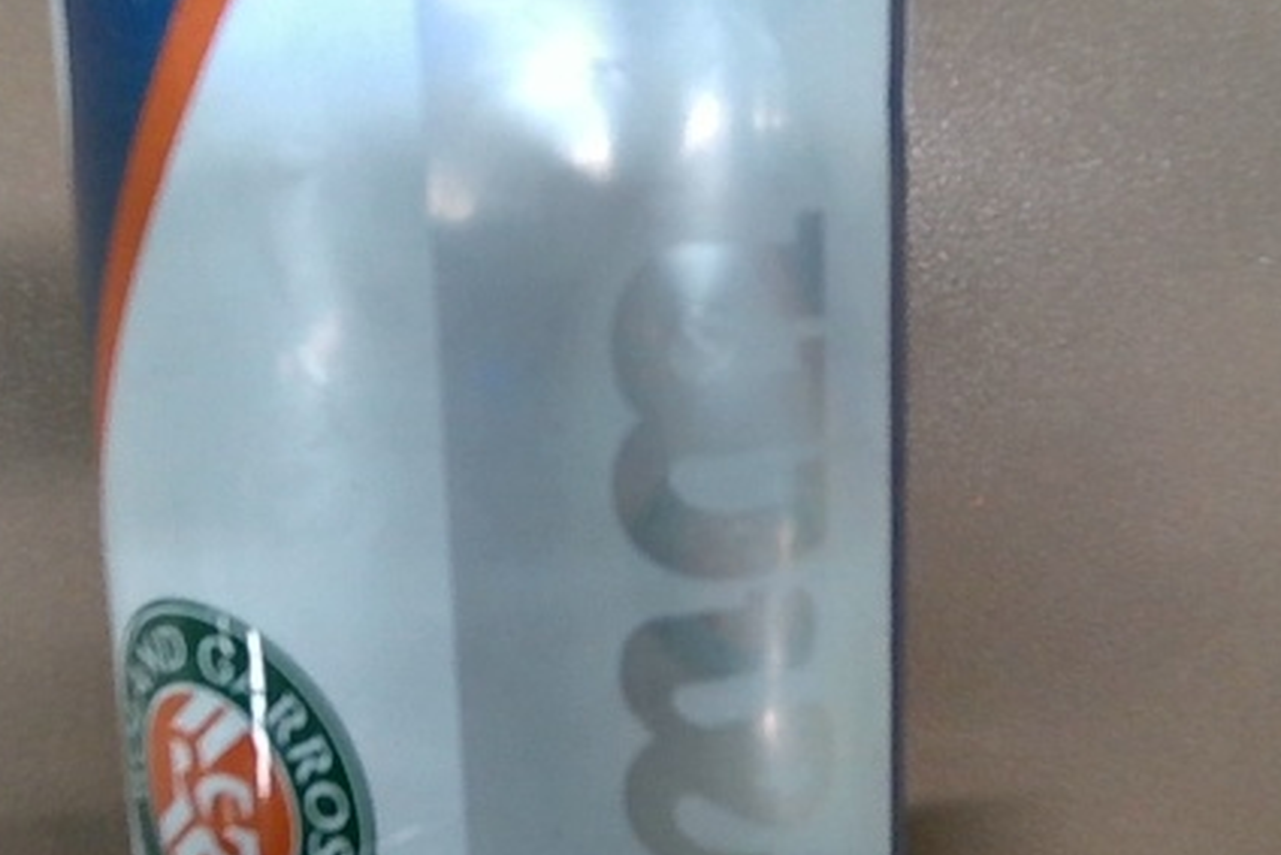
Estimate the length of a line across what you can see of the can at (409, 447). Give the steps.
Actual size: about 6.2 cm
Opposite edges: (101, 447), (895, 447)
Apparent size = 895 - 101 = 794 px
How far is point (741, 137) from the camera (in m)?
0.081
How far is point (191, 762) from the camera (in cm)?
8.3
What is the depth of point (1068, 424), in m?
0.146
